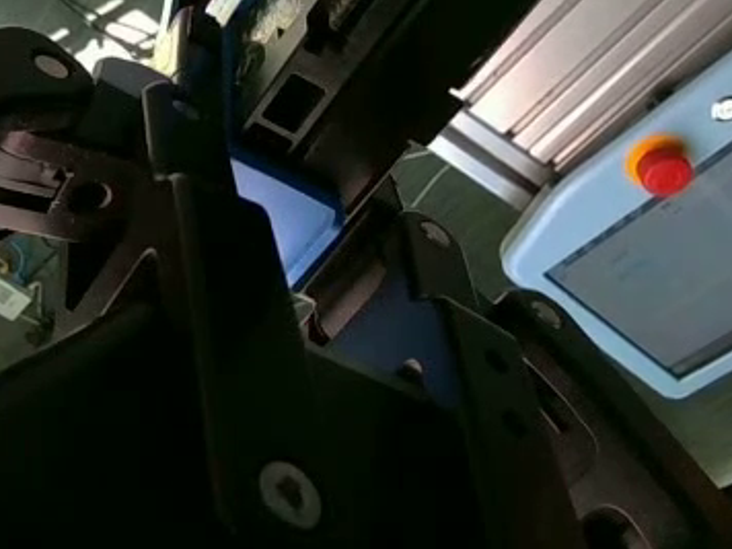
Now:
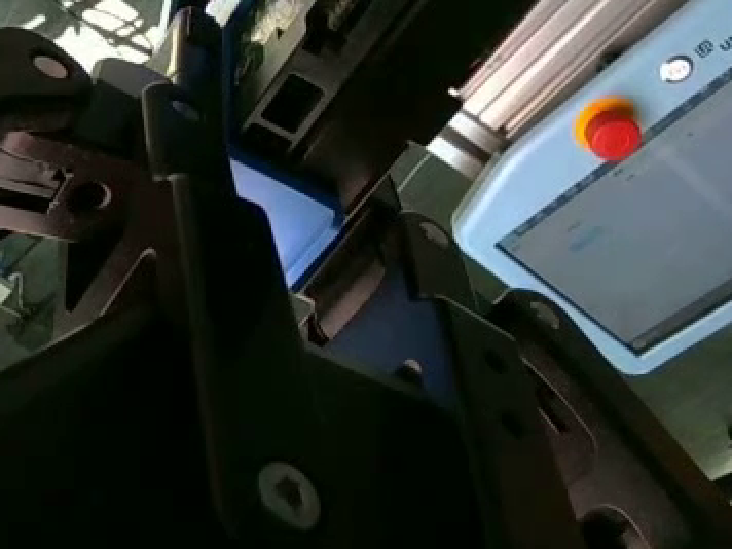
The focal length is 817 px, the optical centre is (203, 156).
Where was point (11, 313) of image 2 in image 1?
[30, 321]
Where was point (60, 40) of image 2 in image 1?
[80, 50]
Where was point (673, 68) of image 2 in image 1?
[724, 108]
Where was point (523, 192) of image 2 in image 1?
[572, 224]
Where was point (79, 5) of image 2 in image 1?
[102, 18]
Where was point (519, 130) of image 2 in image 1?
[568, 164]
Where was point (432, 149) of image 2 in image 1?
[483, 181]
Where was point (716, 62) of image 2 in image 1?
out of view
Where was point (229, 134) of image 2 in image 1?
moved
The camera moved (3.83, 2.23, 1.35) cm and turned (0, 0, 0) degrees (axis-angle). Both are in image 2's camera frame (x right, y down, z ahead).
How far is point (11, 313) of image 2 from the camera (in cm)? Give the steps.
Same point in image 1: (30, 321)
Lens distortion: small
Without the rotation = (30, 321) rotated by (0, 0, 0) degrees = (30, 321)
Shift in x = 30 - 11 = 19 px
Pixels from centre = 30 - 203 = -173 px
Depth = (focal length × move right - pixels from centre × move ahead) / shift = (817 × 3.83 - (-173) × 1.35) / 19 = (3129.11 - (-233.55)) / 19 = 3362.66 / 19 = 177.0 cm
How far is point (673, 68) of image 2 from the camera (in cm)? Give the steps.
Same point in image 1: (724, 108)
Lens distortion: small
Without the rotation = (724, 108) rotated by (0, 0, 0) degrees = (724, 108)
Shift in x = 724 - 673 = 51 px
Pixels from centre = 724 - 203 = 521 px
Depth = (focal length × move right - pixels from centre × move ahead) / shift = (817 × 3.83 - 521 × 1.35) / 51 = (3129.11 - 703.35) / 51 = 2425.76 / 51 = 47.6 cm
